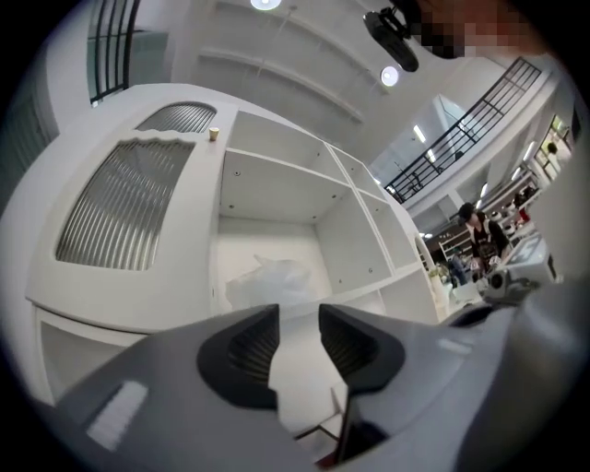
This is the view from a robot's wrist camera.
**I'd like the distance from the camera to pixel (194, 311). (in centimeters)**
10.6

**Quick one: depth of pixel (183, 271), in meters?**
0.118

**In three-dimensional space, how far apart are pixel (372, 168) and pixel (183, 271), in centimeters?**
638.4

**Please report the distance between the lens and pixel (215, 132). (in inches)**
8.5

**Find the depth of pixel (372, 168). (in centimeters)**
492.4

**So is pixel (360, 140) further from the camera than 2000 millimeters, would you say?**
Yes.

